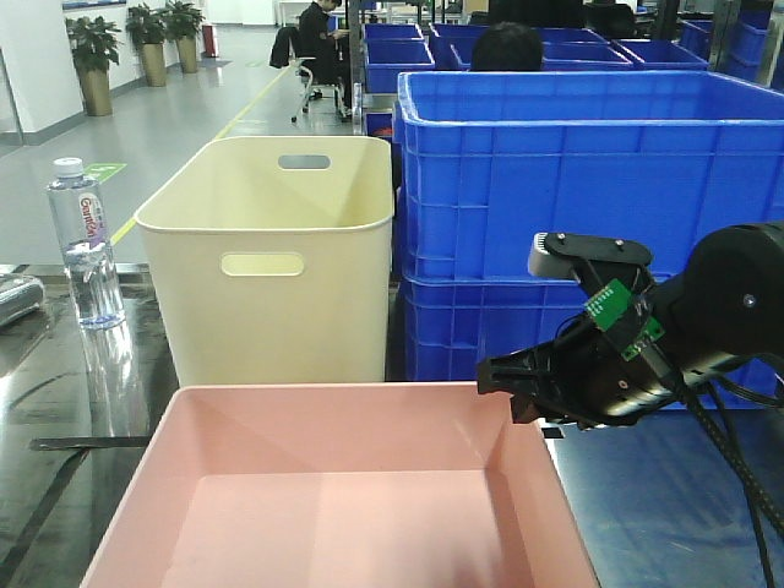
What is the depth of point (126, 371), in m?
0.761
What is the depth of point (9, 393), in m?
0.713
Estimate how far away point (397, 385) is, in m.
0.560
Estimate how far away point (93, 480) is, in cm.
59.3
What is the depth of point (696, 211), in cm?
58.1
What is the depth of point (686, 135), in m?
0.551
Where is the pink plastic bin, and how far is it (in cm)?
(346, 484), 58.3 cm
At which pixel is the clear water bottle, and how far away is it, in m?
(77, 200), 0.771 m
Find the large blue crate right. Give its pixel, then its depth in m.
(489, 163), 0.558 m
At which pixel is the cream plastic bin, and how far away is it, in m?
(271, 262), 0.946 m
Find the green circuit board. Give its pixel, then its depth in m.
(613, 304), 0.341 m
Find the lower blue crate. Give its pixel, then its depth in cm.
(447, 326), 63.8 cm
